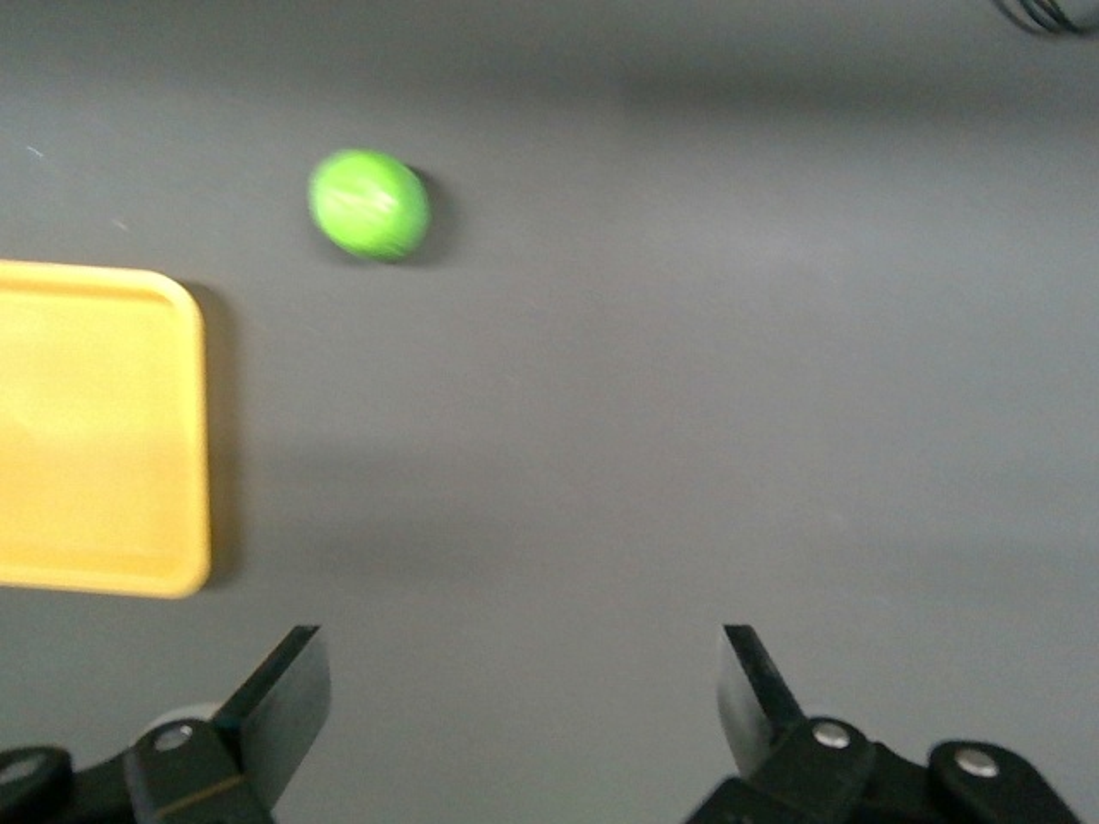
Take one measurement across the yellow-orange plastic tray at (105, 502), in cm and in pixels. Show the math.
Physical size: about 26.8 cm
Opposite edges: (104, 268), (104, 591)
Size in the image = 591 - 268 = 323 px
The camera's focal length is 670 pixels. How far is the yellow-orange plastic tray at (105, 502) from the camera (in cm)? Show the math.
Depth = focal length * physical size / size in the image = 670 * 26.8 / 323 = 55.6 cm
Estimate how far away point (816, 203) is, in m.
0.51
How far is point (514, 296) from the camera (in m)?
0.52
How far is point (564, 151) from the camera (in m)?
0.50
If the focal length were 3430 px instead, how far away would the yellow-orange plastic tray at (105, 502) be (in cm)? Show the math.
Depth = focal length * physical size / size in the image = 3430 * 26.8 / 323 = 284.6 cm
